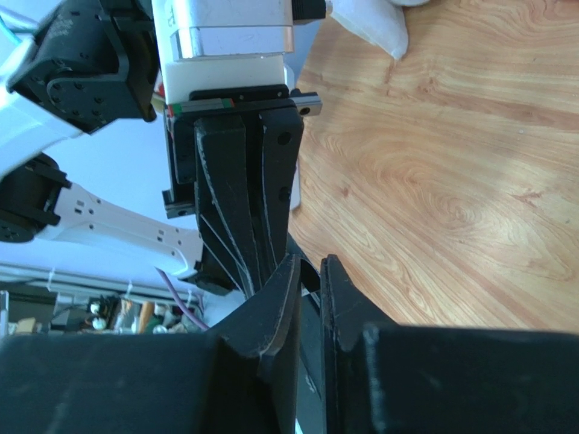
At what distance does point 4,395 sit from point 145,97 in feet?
0.865

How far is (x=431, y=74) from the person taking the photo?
43.3 centimetres

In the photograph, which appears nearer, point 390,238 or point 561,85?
point 561,85

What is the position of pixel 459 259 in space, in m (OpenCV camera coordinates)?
(0.152, 0.038, 0.340)

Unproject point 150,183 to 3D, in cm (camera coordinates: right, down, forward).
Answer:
(-29.0, -7.0, 82.8)

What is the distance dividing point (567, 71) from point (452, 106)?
0.114m

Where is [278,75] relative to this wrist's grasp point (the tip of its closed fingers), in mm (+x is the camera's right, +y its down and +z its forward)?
(-12, -86, 43)

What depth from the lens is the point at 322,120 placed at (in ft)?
2.140

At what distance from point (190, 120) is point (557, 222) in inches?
10.29

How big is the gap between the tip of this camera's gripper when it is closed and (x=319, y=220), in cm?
43.0

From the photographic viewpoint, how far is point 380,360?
3.2 cm

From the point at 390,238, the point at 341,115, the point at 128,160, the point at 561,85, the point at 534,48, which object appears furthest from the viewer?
the point at 128,160

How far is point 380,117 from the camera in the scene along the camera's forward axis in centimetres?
50.4

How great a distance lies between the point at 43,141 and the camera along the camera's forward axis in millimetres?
315

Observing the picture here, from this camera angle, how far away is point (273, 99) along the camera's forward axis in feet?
0.627

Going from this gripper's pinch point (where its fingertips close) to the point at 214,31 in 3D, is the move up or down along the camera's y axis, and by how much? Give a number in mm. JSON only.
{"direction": "up", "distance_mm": 81}

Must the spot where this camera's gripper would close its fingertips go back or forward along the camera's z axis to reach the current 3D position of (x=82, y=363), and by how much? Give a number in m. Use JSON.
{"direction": "back", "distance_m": 0.116}

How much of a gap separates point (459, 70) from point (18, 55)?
0.390 meters

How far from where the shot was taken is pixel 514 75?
33.4 centimetres

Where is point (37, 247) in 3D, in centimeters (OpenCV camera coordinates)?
(-51.5, 6.2, 81.7)

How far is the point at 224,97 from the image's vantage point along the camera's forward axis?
189 millimetres

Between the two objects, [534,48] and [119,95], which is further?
[534,48]

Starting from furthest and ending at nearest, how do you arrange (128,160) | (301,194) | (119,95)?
(128,160) → (301,194) → (119,95)

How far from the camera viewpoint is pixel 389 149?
0.469m

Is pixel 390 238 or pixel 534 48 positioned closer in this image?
pixel 534 48

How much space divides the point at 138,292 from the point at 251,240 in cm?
79.4

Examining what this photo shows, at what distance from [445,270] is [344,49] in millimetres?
443
